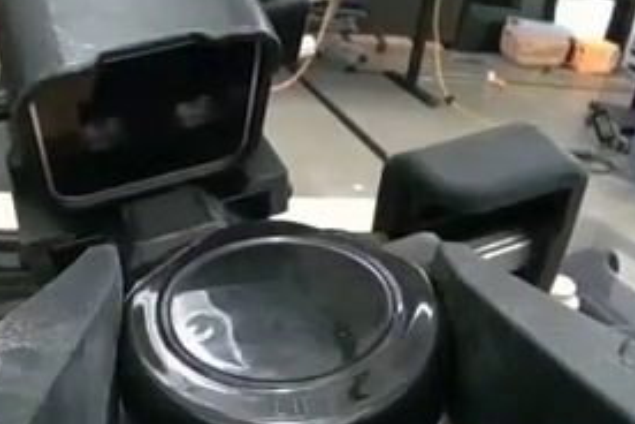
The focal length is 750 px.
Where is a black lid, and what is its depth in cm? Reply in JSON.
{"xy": [281, 346], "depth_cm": 9.3}
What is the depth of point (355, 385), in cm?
8.6
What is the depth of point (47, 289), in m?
0.09
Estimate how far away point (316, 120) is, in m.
3.83
